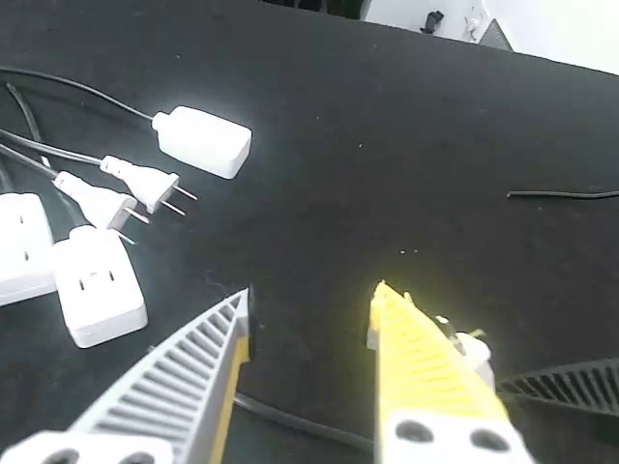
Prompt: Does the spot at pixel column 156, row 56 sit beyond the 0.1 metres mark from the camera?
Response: Yes.

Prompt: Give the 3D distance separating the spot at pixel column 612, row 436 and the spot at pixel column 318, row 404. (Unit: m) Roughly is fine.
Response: 0.16 metres.

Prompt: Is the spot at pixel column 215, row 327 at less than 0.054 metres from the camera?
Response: No.

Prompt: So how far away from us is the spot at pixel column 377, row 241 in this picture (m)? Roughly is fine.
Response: 0.27 metres.

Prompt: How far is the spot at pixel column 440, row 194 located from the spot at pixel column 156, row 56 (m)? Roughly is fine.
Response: 0.23 metres.

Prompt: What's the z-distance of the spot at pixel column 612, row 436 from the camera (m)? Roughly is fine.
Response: 0.22 metres.

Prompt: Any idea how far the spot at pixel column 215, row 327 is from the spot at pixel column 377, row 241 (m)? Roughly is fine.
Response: 0.17 metres.

